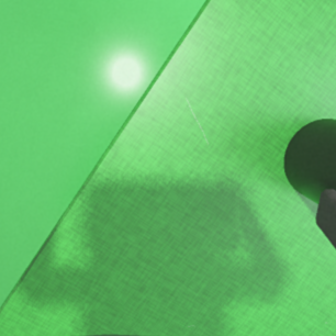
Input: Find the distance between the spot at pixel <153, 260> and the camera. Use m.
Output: Around 0.306 m.
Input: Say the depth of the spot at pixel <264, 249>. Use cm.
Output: Around 31.4 cm.
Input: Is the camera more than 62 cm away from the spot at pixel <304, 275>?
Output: No.
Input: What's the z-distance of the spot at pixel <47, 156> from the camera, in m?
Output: Around 1.162 m.
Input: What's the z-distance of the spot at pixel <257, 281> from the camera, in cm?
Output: Around 32.0 cm.
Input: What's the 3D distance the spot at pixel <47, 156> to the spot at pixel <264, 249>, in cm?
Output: Around 97.6 cm.
